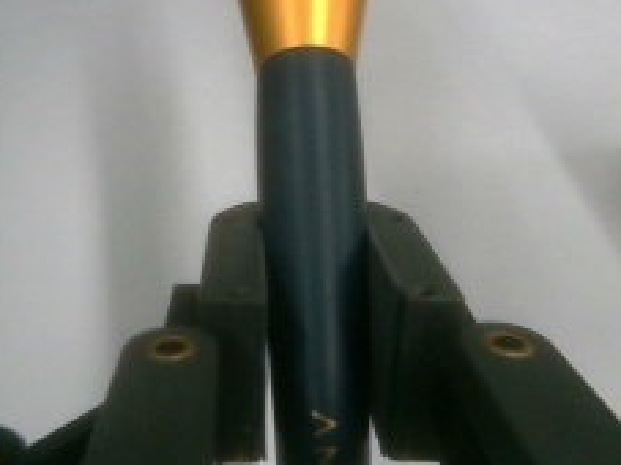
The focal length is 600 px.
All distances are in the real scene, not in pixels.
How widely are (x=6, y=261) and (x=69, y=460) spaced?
155 millimetres

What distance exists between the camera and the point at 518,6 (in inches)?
12.51

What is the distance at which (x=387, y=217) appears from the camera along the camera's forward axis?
3.37 inches

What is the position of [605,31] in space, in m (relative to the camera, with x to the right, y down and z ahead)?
(0.150, -0.103, 0.315)

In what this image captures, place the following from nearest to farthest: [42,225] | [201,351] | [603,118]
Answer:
[201,351] → [42,225] → [603,118]

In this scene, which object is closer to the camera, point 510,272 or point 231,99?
point 510,272

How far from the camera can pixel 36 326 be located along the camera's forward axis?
0.18m

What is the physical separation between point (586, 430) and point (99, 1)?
285 mm

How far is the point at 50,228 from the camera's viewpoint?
0.20 metres

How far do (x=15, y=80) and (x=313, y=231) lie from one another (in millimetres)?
215

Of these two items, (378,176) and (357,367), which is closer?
(357,367)

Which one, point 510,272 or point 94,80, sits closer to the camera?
point 510,272

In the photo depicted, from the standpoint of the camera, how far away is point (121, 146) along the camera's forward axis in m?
0.23

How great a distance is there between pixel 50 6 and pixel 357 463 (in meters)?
0.27

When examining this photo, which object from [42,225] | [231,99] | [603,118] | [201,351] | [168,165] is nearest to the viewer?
[201,351]

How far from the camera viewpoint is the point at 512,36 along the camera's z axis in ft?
0.99

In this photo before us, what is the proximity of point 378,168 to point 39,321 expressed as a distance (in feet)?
0.45

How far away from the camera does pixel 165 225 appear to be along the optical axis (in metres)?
0.21

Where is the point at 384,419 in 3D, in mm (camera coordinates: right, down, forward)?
(9, 23, 73)

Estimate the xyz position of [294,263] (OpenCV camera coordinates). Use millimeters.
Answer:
(-2, 4, 78)

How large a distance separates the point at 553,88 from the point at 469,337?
24.7 centimetres

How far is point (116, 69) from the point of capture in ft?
0.82

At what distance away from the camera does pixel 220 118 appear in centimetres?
24.3
